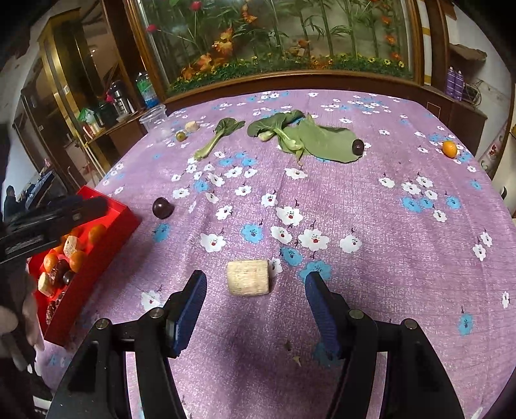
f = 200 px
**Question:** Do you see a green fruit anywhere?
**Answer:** Yes

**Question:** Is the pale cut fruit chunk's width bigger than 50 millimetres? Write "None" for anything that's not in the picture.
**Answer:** No

